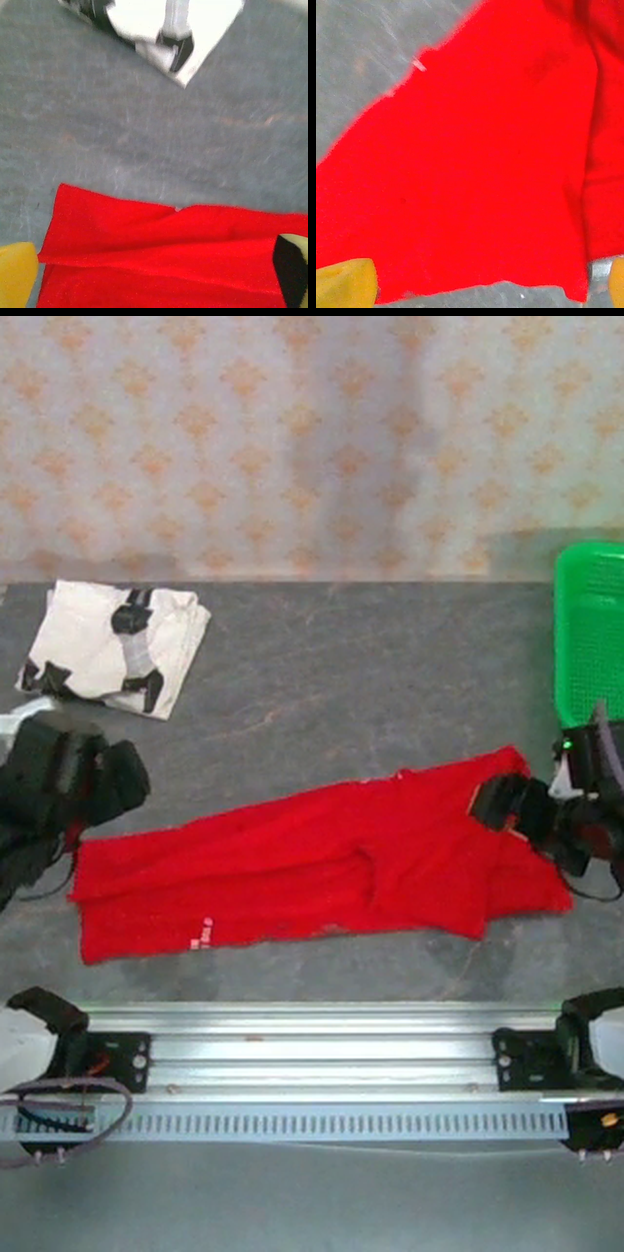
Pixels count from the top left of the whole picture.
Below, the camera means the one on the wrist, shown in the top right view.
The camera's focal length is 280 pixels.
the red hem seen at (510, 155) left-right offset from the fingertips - Right 0.6 inches.
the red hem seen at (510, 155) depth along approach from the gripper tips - 5.5 inches.
